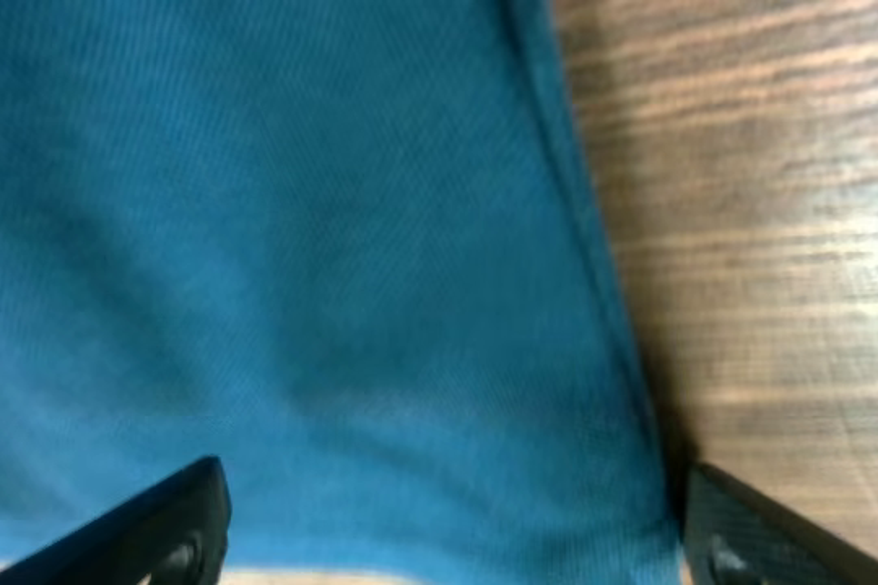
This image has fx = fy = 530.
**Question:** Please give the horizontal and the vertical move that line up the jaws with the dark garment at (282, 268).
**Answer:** 1.1 inches to the left, 1.6 inches up

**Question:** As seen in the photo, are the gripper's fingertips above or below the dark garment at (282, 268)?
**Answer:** below

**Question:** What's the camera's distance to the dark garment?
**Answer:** 3.3 inches

